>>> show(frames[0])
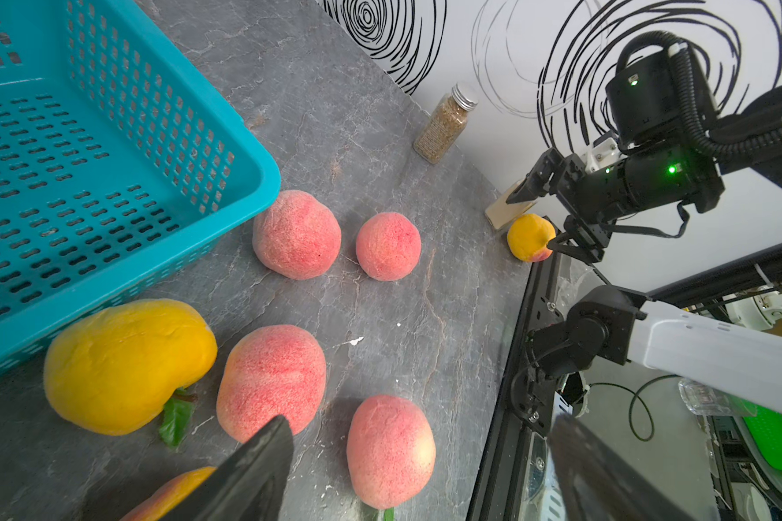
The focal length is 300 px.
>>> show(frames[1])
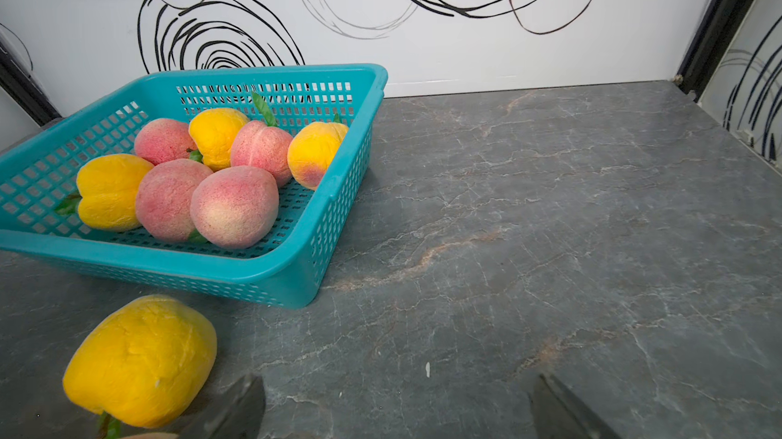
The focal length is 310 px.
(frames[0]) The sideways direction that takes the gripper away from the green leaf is right.
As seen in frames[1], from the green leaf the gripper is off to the right.
